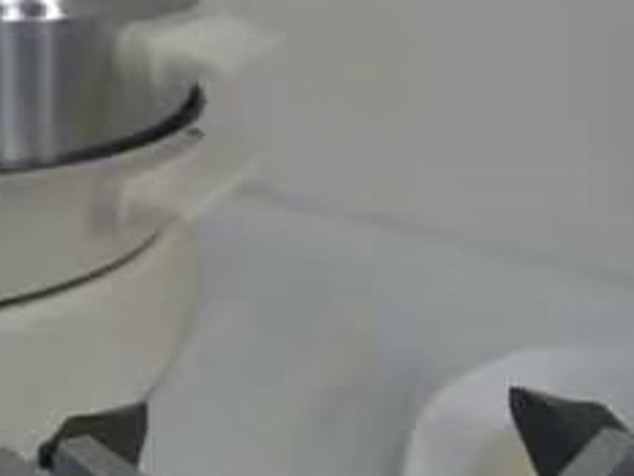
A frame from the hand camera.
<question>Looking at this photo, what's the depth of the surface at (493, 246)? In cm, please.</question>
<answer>70.1</answer>
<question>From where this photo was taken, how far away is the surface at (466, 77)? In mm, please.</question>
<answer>660</answer>
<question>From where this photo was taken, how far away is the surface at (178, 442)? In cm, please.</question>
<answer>43.3</answer>
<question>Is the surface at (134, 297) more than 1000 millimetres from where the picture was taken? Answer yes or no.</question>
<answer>No.</answer>
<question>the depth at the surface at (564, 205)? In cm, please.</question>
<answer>67.4</answer>
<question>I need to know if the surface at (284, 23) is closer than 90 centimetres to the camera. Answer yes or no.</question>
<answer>Yes.</answer>
